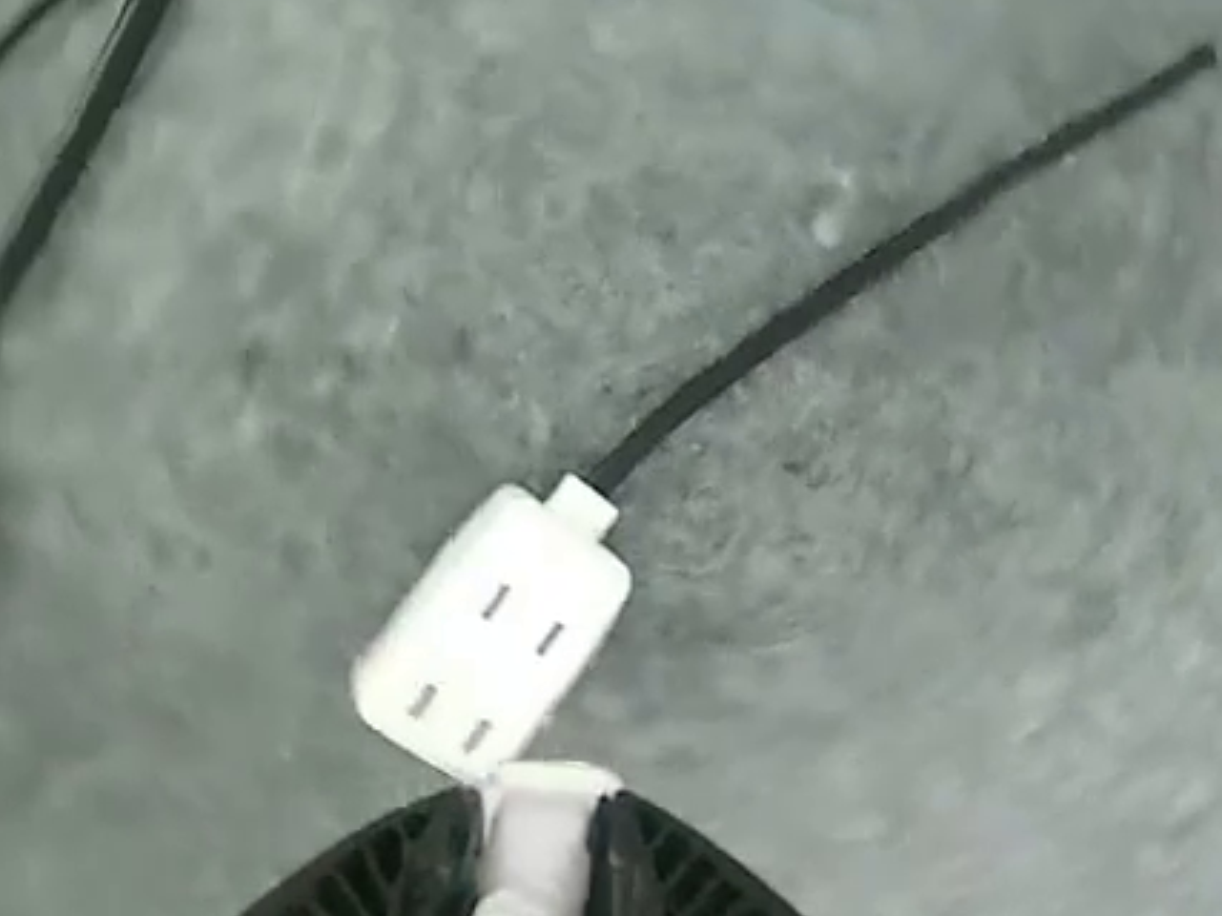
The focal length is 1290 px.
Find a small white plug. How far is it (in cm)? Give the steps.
Position in the image: (510, 611)
Endpoints: (408, 751), (597, 495)
Apparent size = √((597 - 408)² + (751 - 495)²) = 318 px
Physical size ≈ 5.7 cm
Distance = focal length × physical size / apparent size = 1290 × 5.7 / 318 = 23.1 cm
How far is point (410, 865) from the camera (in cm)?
11.5
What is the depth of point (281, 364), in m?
0.228
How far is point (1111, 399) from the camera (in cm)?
25.5
